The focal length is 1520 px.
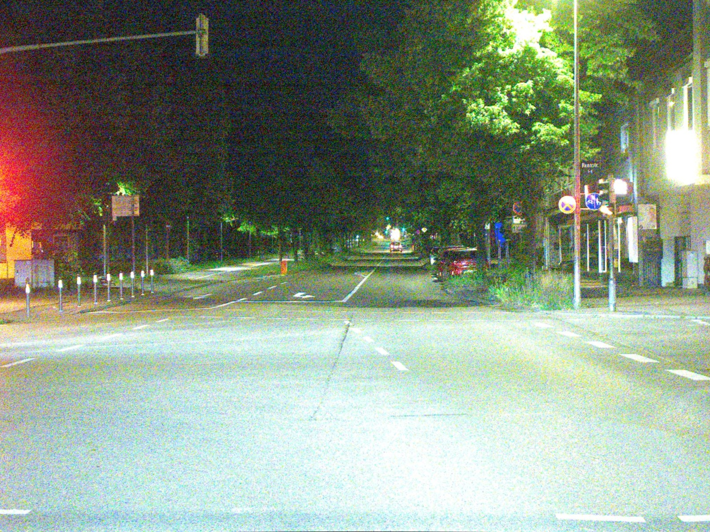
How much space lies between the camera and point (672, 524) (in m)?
8.48

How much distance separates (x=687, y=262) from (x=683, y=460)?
41.2 metres

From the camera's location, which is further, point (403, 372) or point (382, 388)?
point (403, 372)

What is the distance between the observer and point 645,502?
919 centimetres

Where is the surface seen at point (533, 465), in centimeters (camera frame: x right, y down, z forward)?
(125, 139, 1066)

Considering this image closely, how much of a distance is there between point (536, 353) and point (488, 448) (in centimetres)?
1107

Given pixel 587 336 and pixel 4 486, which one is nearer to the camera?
pixel 4 486

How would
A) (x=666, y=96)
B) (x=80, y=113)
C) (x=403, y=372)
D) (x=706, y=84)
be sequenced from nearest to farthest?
1. (x=403, y=372)
2. (x=706, y=84)
3. (x=666, y=96)
4. (x=80, y=113)

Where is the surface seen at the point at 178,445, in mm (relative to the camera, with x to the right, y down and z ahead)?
(-1327, 1345, 11435)

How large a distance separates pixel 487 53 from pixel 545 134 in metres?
2.65

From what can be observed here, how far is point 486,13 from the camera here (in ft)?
123

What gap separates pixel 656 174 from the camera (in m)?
51.3

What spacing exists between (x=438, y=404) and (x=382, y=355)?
708 centimetres

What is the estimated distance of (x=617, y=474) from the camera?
10399 millimetres

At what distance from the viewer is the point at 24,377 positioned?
17.2 metres

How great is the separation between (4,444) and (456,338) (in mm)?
15207

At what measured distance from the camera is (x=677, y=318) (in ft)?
104

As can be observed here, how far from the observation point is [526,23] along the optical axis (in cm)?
3799

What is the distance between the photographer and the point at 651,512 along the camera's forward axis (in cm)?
880

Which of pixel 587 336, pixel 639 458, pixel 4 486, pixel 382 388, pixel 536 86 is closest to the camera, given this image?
pixel 4 486

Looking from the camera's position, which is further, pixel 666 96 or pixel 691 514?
pixel 666 96

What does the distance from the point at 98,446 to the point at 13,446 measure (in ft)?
2.14

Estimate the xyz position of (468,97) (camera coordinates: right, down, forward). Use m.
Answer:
(2.99, -4.44, 40.23)
